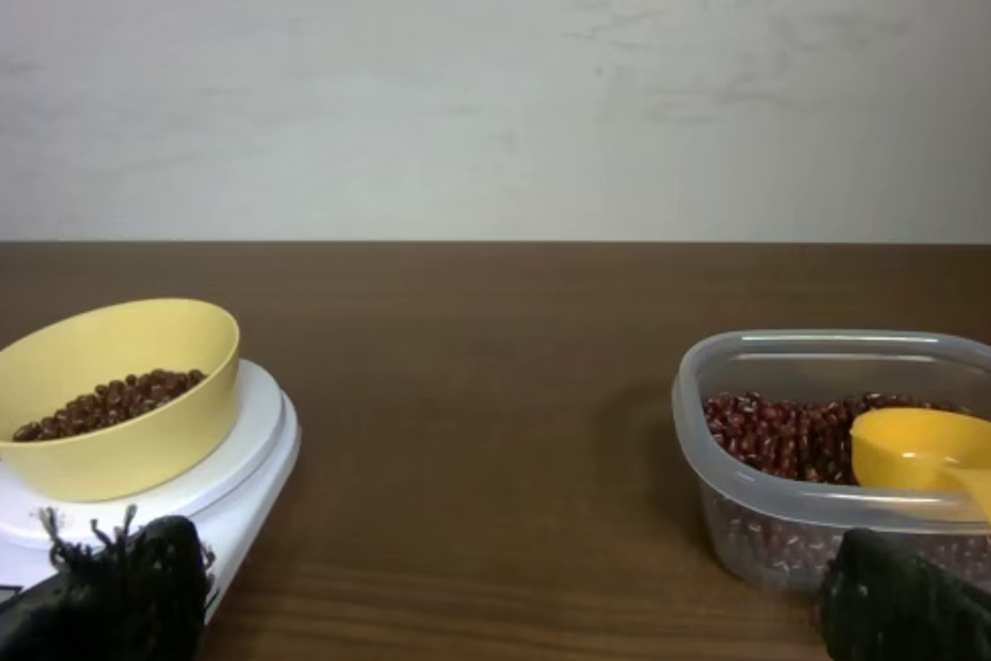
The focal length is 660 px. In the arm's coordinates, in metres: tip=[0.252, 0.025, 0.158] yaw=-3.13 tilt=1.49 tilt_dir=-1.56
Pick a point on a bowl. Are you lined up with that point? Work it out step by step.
Bowl: pixel (100, 393)
Spot straight below the gripper: below the picture
Error right in the picture ≈ -0.233 m
Error up in the picture ≈ 0.218 m
Picture right, in the arm's axes = (cos(yaw), sin(yaw)) = (cos(-3.13), sin(-3.13)) = (-1.000, -0.012)
Picture up, in the arm's axes = (-sin(yaw), cos(yaw)) = (0.012, -1.000)
Move = error right * picture right + error up * picture up = -0.233 * (-1.000, -0.012) + 0.218 * (0.012, -1.000) = (0.236, -0.215) m
New position = tip + move = (0.252, 0.025) + (0.236, -0.215) = (0.488, -0.190) m
Distance to move = sqrt(0.236^2 + (-0.215)^2) = 0.319 m
Lined up (within 0.02 m)? 0.319 >= 0.02, so no
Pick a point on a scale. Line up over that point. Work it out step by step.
Scale: pixel (227, 467)
Spot straight below the gripper: below the picture
Error right in the picture ≈ -0.148 m
Error up in the picture ≈ 0.172 m
Picture right, in the arm's axes = (cos(yaw), sin(yaw)) = (cos(-3.13), sin(-3.13)) = (-1.000, -0.012)
Picture up, in the arm's axes = (-sin(yaw), cos(yaw)) = (0.012, -1.000)
Move = error right * picture right + error up * picture up = -0.148 * (-1.000, -0.012) + 0.172 * (0.012, -1.000) = (0.150, -0.170) m
New position = tip + move = (0.252, 0.025) + (0.150, -0.170) = (0.402, -0.145) m
Distance to move = sqrt(0.150^2 + (-0.170)^2) = 0.227 m
Lined up before the move (within 0.02 m)? 0.227 >= 0.02, so no
